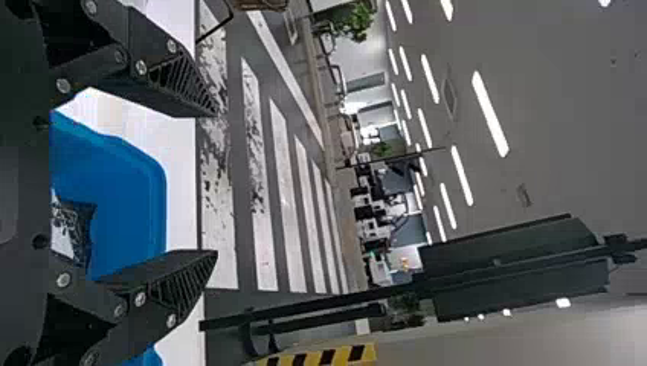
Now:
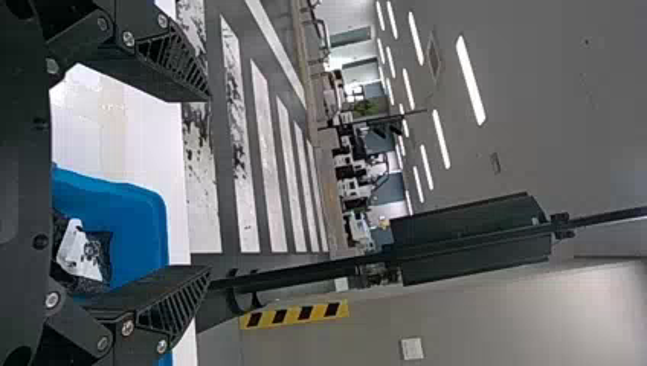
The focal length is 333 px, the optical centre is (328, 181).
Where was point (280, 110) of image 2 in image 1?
[297, 148]
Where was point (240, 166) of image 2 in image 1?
[258, 200]
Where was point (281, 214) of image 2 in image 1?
[300, 252]
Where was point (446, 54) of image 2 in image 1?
[462, 90]
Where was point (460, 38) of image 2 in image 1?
[475, 74]
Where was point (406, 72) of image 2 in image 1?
[422, 112]
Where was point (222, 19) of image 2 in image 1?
[242, 60]
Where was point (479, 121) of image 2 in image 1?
[502, 153]
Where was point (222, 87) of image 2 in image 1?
[241, 123]
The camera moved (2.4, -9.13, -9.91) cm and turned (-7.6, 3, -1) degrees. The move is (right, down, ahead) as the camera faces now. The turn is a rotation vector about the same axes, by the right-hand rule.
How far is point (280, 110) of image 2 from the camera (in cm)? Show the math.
Same point in image 1: (297, 148)
Lens distortion: small
Without the rotation = (297, 148) rotated by (7.6, -3, 1) degrees = (279, 101)
Disparity in y = 101 - 110 = -9 px, too small to triangulate
Depth ≈ 475.9 cm
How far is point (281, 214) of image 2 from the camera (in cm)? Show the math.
Same point in image 1: (300, 252)
Lens distortion: small
Without the rotation = (300, 252) rotated by (7.6, -3, 1) degrees = (282, 206)
Disparity in y = 206 - 214 = -8 px, too small to triangulate
Depth ≈ 393.0 cm
